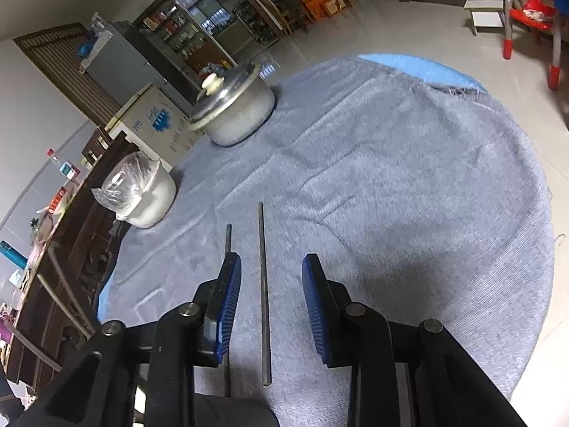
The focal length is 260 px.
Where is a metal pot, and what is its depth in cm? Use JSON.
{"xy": [237, 102], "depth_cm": 48.4}
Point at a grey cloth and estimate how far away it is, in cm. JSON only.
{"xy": [415, 190], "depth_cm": 23.1}
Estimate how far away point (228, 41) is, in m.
4.251
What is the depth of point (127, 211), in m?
0.530
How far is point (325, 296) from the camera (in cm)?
8.6
